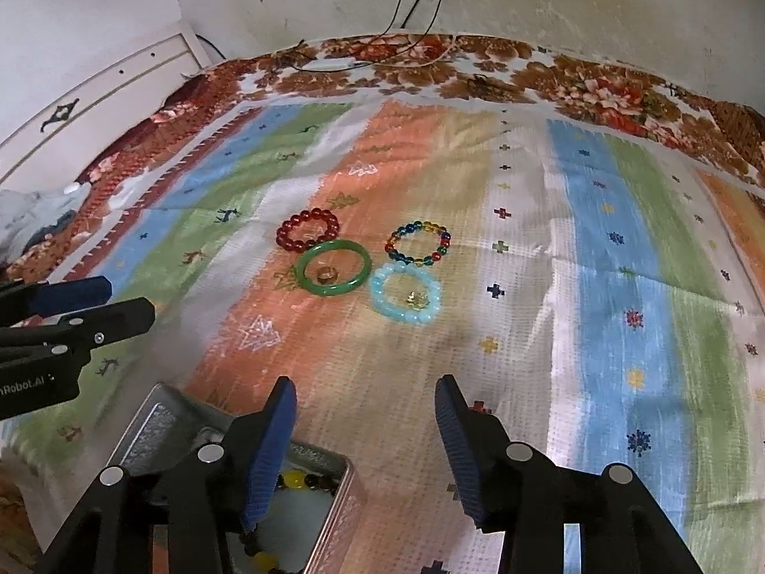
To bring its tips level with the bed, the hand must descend 0.12 metres.
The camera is 0.24 metres above the bed.
